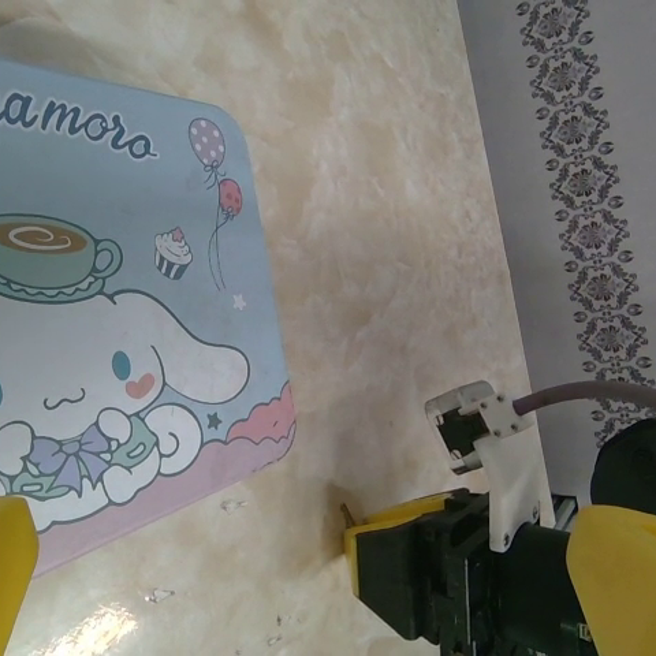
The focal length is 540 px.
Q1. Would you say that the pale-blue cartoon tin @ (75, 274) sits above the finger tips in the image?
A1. yes

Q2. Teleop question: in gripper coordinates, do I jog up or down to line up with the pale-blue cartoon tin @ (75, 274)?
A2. up

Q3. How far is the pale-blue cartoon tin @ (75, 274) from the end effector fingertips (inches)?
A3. 3.7 inches

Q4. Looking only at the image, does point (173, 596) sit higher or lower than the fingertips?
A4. lower

